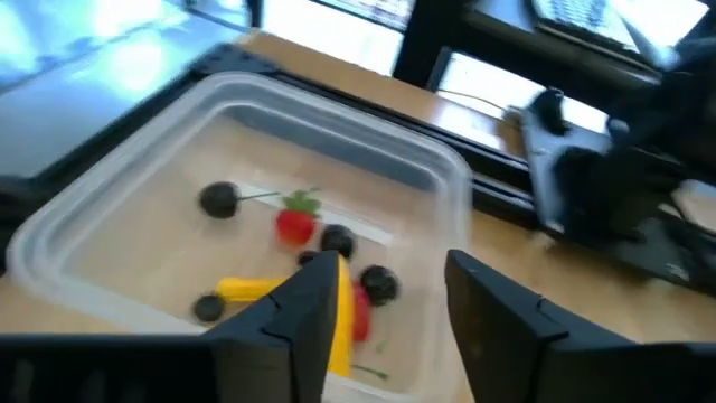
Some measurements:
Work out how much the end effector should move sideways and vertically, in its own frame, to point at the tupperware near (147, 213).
Left 5.8 in / down 1.1 in.
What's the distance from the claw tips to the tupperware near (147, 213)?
7.5 in.
